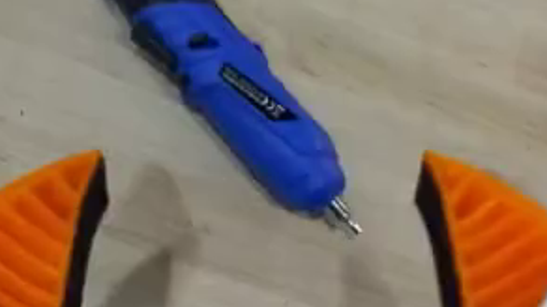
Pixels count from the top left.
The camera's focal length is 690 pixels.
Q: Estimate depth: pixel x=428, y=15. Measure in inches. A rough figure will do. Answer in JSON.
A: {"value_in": 15}
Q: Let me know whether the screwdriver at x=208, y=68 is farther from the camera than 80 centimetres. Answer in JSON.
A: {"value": false}
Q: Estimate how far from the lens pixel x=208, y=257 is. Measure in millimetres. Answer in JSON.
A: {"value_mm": 332}
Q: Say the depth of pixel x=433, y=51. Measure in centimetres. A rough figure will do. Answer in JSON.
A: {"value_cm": 38}
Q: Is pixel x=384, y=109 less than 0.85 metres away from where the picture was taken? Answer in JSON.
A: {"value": true}
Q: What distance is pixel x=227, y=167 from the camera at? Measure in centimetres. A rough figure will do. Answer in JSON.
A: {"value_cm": 34}
